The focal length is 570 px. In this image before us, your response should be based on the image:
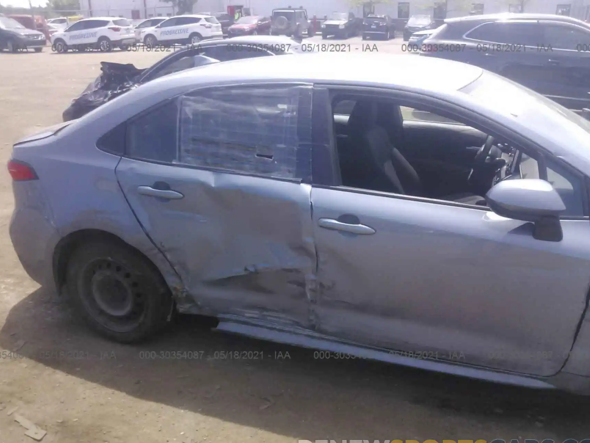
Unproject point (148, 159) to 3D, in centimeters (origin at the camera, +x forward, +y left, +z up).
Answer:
(315, 81, 34)

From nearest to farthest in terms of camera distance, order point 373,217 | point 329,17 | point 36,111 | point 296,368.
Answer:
point 373,217 → point 296,368 → point 36,111 → point 329,17

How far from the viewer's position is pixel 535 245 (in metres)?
2.45

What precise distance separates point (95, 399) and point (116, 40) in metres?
29.0

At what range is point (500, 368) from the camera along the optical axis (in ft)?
8.82

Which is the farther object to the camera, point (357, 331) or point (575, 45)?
point (575, 45)

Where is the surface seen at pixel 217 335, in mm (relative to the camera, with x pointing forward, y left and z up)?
(3609, 488, -720)

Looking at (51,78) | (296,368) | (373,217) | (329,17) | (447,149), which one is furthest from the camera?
(329,17)

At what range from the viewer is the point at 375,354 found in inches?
113

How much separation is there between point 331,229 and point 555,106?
63.2 inches

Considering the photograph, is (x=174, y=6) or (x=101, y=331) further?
(x=174, y=6)

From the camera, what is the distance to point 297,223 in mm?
2821

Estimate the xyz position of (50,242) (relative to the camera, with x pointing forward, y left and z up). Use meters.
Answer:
(3.36, 1.43, -0.12)

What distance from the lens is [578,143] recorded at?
269 cm

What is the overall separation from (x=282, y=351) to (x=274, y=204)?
1.02 m

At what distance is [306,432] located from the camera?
2.77 metres

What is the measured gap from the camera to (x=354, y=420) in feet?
9.30

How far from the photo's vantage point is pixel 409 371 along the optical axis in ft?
10.6

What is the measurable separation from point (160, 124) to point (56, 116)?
8.61 metres

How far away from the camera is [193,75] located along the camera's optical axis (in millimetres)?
3180

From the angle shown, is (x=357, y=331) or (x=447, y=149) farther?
(x=447, y=149)

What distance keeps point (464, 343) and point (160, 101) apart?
2.03 metres

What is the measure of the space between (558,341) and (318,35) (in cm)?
4184
